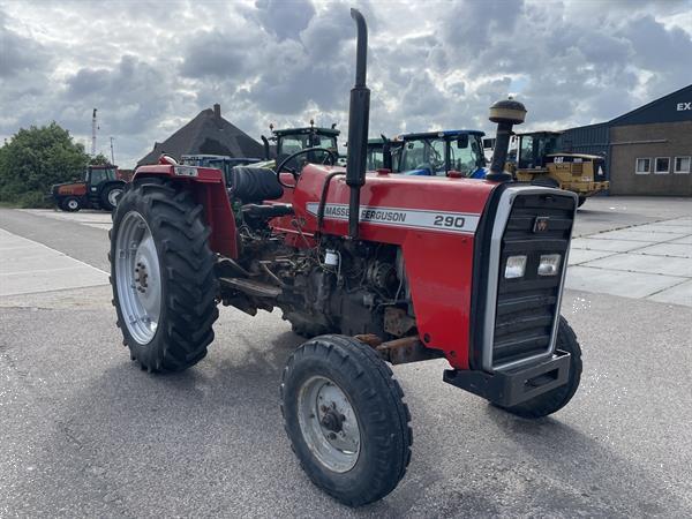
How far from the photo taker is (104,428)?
328cm

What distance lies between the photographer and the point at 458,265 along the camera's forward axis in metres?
2.64

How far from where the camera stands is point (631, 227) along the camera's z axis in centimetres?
1456

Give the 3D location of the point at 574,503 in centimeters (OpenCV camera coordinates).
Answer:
(102, 109, 260)

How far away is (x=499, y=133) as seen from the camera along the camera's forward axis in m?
2.63

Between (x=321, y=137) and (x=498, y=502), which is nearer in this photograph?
(x=498, y=502)

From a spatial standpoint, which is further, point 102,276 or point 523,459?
point 102,276

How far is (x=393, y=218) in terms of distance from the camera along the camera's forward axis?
2.96 m

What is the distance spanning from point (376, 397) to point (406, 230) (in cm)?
87

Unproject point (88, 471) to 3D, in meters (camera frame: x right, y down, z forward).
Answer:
(-1.25, 1.02, 2.82)

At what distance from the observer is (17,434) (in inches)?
126

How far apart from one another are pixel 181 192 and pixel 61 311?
8.69 feet

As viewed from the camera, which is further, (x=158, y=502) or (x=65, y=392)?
(x=65, y=392)

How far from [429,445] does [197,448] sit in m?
1.23

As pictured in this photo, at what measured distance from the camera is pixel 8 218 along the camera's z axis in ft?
69.4

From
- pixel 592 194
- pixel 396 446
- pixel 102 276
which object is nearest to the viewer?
pixel 396 446

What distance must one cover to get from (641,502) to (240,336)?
343 cm

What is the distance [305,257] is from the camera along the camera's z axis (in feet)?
12.4

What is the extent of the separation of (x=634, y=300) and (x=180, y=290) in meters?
5.28

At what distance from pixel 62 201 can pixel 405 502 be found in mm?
25735

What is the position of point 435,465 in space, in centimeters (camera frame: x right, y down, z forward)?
(45, 103, 291)

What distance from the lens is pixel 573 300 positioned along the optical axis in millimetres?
6656

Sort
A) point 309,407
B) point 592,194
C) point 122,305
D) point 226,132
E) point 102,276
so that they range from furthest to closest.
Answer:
1. point 226,132
2. point 592,194
3. point 102,276
4. point 122,305
5. point 309,407
